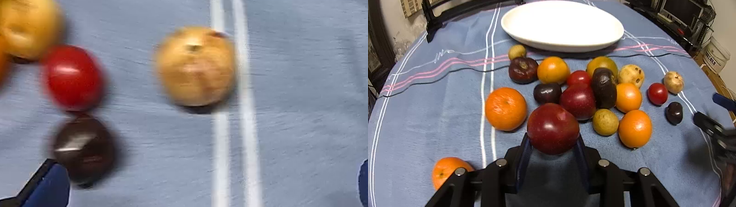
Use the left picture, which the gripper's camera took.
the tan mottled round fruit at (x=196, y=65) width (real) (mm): 37
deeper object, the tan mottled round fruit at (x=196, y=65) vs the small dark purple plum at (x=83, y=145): tan mottled round fruit
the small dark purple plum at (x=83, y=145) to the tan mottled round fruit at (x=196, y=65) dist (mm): 60
